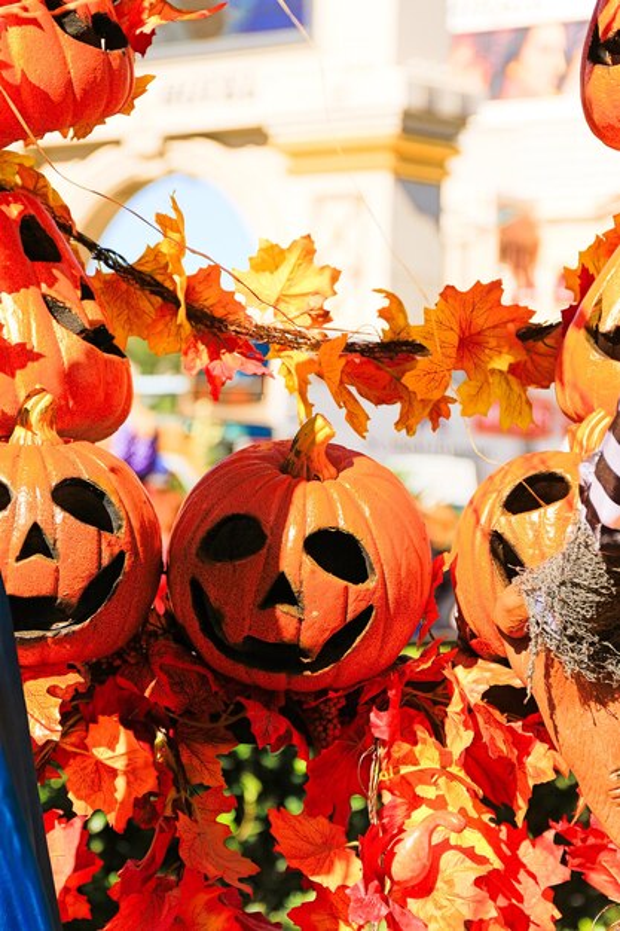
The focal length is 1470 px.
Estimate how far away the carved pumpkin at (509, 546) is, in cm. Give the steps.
Opposite edges: (575, 455), (480, 645)
Physical size ≈ 35.9 cm
Size in pixels = √((575 − 480)² + (645 − 455)²) = 212 px
Depth = focal length × physical size / size in pixels = 1470 × 35.9 / 212 = 248.9 cm
